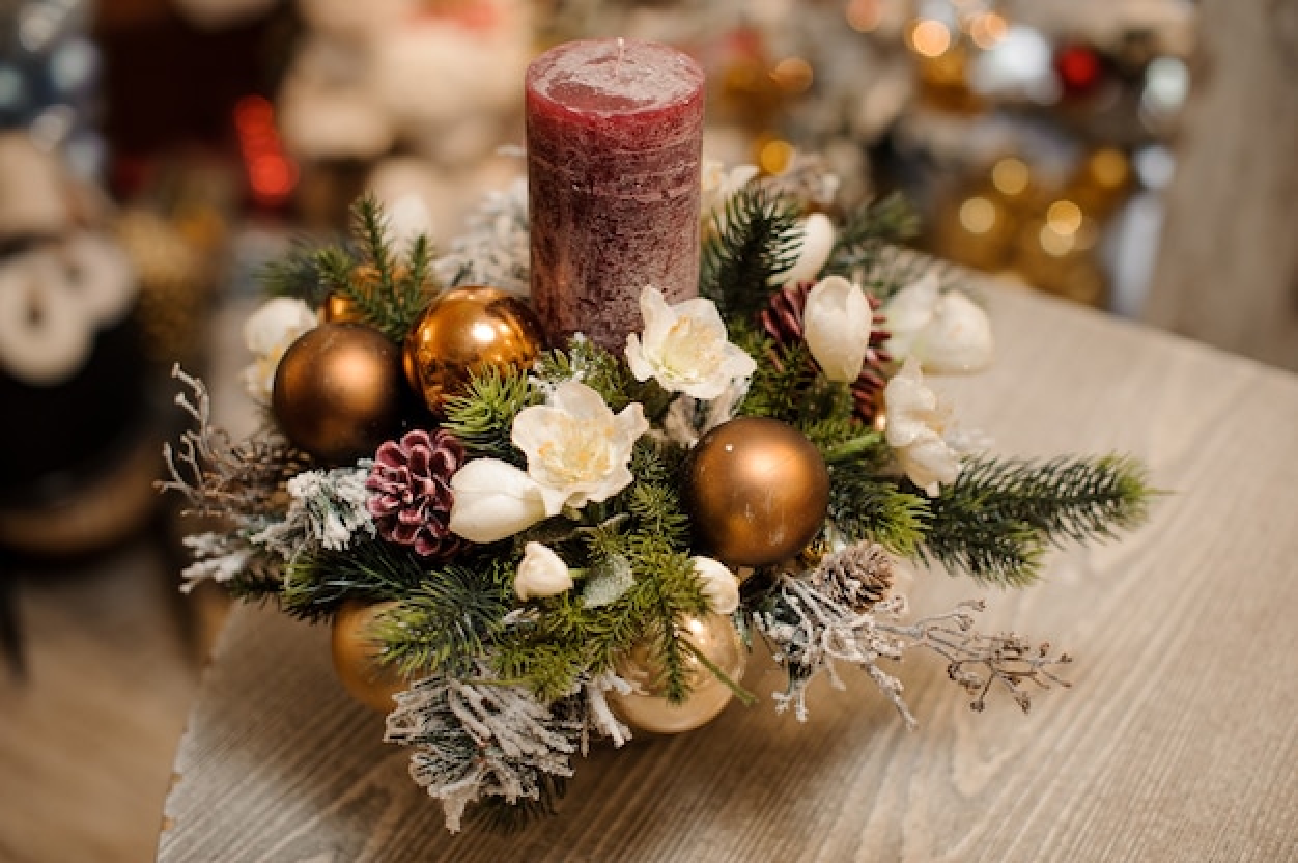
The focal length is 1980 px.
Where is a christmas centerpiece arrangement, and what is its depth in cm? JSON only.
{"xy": [621, 447], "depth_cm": 76.4}
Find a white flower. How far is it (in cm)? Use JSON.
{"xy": [919, 430], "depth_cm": 80.2}
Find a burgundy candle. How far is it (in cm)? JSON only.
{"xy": [610, 181], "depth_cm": 78.1}
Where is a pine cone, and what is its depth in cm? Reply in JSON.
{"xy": [793, 332], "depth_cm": 84.4}
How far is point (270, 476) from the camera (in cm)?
84.7
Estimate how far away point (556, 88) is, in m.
0.78
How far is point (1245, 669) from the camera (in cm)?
89.5
